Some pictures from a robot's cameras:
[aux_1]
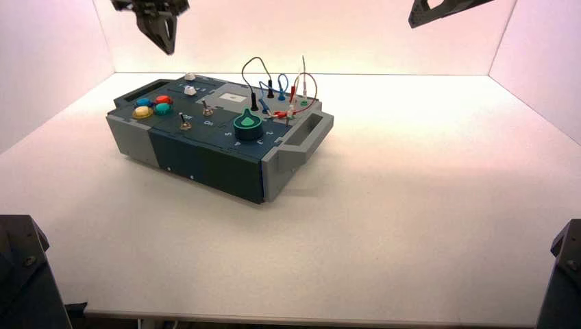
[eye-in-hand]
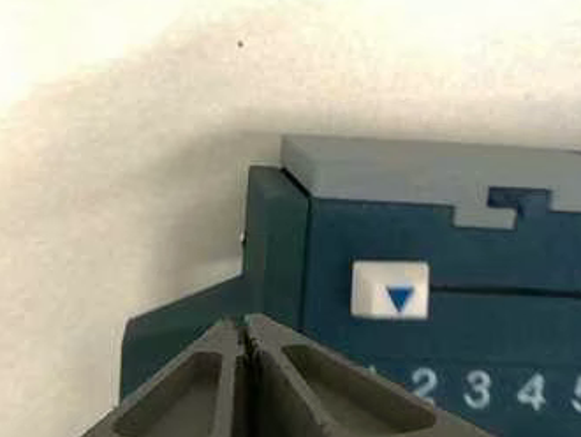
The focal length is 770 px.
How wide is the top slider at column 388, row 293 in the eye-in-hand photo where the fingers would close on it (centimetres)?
2.0 centimetres
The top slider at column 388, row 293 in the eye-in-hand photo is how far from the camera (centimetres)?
19.7 centimetres
